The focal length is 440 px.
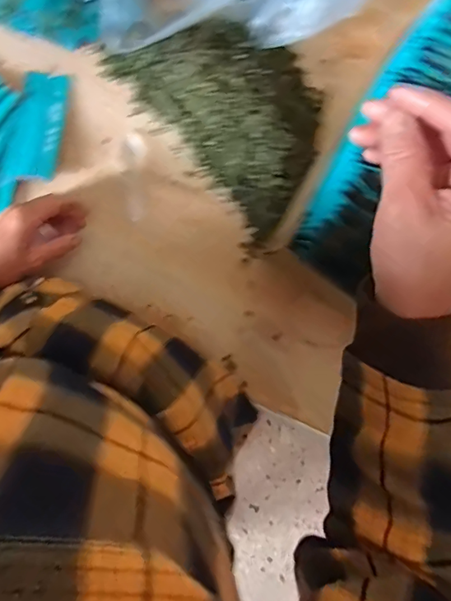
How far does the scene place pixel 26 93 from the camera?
1.420 ft

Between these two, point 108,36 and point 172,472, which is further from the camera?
point 108,36

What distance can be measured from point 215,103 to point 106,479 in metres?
0.361

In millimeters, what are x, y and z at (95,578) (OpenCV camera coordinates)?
(-45, 87, 165)

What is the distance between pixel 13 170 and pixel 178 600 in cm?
41.2

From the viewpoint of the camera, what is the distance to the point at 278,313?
54.6 centimetres

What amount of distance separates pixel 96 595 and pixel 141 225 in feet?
1.189

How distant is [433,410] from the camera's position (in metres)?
0.285

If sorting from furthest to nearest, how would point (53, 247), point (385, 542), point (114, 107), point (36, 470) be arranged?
point (114, 107), point (53, 247), point (385, 542), point (36, 470)

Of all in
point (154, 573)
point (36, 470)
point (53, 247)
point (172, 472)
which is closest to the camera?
point (154, 573)

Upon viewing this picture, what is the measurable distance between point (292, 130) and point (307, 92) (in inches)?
3.42

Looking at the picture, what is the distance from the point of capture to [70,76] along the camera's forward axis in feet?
1.472

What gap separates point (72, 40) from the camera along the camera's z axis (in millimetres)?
438

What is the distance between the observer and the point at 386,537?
32.0 centimetres

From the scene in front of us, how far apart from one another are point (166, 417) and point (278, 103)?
0.321 metres

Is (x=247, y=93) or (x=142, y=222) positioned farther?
(x=142, y=222)

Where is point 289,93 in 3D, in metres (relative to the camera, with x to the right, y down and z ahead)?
(0.071, -0.235, 0.463)

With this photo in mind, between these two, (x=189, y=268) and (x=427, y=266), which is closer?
(x=427, y=266)

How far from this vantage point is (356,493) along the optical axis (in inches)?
13.18

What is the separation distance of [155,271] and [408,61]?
327 millimetres

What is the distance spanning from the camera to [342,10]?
0.421 m

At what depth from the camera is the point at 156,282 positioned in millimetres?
488

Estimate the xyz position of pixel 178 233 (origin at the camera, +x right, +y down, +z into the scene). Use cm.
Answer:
(-5.6, -8.0, 48.4)
